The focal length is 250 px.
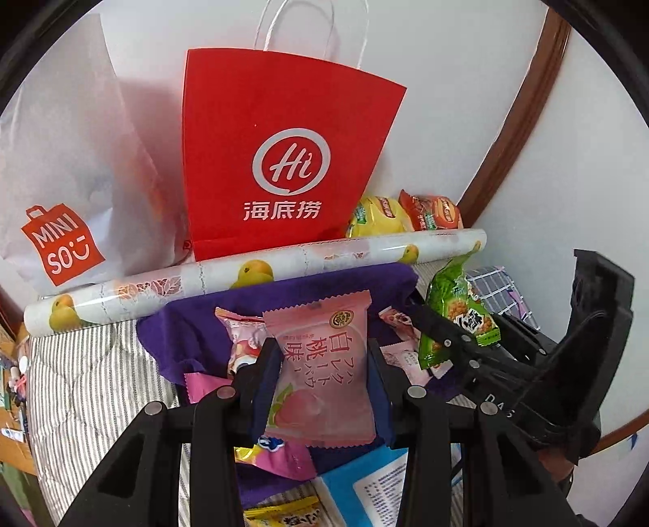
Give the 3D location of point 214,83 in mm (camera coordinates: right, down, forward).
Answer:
(-86, -163, 142)

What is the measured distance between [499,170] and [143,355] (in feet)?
2.76

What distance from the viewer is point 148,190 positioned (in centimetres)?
21.1

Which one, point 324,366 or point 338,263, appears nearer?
point 324,366

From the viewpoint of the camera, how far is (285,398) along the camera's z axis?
3.99 inches

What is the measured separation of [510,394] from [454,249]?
1.379ft

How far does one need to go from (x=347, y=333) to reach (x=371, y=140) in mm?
243

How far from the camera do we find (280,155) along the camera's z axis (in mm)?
230

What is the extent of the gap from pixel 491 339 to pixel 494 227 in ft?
1.96

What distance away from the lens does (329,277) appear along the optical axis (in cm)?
32.1

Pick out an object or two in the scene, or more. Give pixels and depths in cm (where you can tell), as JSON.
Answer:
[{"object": "pink peach-print snack packet", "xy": [323, 385], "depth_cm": 9.9}, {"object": "blue-and-white flat pack", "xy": [365, 487], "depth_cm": 14.9}, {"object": "purple cloth", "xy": [325, 284], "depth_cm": 32.0}, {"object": "red logo", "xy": [65, 247]}, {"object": "green packet", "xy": [458, 312], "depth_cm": 16.3}, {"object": "grey-striped bed cover", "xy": [93, 377]}]

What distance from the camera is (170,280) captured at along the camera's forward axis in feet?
0.76

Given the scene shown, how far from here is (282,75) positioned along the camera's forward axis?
160 mm

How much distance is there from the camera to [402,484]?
0.15 meters

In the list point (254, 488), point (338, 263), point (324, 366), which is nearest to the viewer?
point (324, 366)

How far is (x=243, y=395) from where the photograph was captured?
2.93 inches

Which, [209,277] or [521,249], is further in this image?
[521,249]

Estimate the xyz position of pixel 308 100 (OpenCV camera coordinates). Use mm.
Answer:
(-11, -170, 188)
